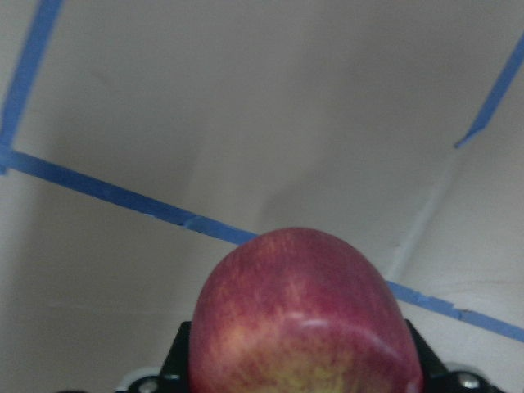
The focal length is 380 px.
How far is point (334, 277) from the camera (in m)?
0.133
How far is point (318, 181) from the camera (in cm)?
22.5
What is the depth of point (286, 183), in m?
0.222
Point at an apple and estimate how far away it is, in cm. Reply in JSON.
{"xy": [297, 315], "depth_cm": 12.2}
